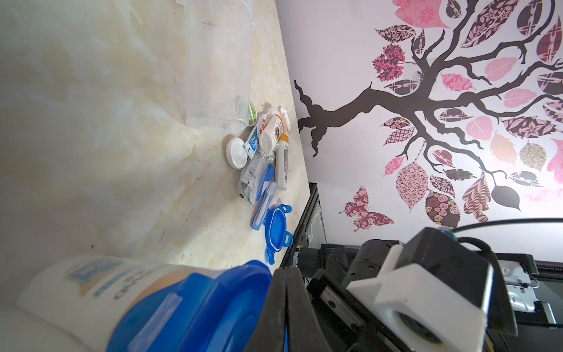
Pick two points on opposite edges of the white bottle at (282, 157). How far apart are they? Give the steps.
Real size: about 12.4 cm
Edges: (280, 189), (284, 133)
Size in the image = sqrt((284 - 280)^2 + (189 - 133)^2) = 56 px
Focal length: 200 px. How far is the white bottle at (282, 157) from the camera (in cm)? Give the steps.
Depth = focal length * real size / size in the image = 200 * 12.4 / 56 = 44.3 cm
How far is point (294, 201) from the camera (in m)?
0.556
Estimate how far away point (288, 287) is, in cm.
7.9
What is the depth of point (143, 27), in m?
0.192
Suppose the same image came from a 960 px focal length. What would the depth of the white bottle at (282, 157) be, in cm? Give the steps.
Depth = focal length * real size / size in the image = 960 * 12.4 / 56 = 212.6 cm
